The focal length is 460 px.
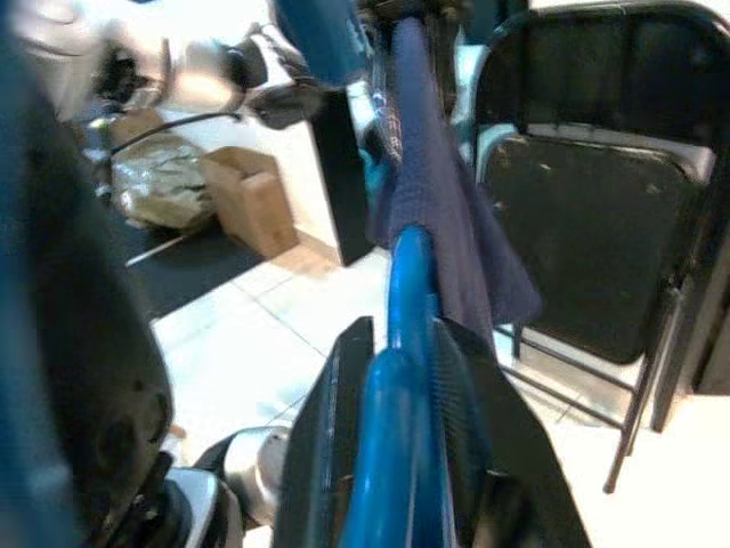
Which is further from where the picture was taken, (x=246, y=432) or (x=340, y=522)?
(x=246, y=432)

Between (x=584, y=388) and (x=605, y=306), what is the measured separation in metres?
0.367

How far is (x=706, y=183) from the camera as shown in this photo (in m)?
0.694

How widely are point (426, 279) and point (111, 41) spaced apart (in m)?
0.271

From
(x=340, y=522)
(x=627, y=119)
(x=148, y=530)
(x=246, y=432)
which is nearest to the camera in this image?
(x=340, y=522)

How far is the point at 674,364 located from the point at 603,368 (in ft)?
0.410

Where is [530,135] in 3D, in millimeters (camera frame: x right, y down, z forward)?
(299, -240, 837)

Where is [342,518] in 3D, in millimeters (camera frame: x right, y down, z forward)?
(-3, 35, 64)

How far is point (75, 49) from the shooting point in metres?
0.259

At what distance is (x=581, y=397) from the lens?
3.638 feet

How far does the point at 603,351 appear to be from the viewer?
2.747 ft

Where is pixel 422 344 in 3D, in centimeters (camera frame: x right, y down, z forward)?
(1.2, 1.6, 9.6)

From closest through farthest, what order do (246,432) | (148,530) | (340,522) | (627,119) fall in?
(340,522) → (148,530) → (246,432) → (627,119)

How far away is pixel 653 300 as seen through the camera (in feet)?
2.531

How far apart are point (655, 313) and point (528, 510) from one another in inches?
33.46

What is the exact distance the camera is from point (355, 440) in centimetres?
7.1

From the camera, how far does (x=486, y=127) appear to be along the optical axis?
0.878 metres

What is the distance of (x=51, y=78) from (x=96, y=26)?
4.3 centimetres

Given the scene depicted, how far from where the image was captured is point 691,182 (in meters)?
0.696

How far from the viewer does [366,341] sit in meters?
0.090

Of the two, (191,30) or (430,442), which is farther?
(191,30)

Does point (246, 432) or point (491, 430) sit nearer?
point (491, 430)

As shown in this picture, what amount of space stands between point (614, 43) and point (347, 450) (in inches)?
32.72
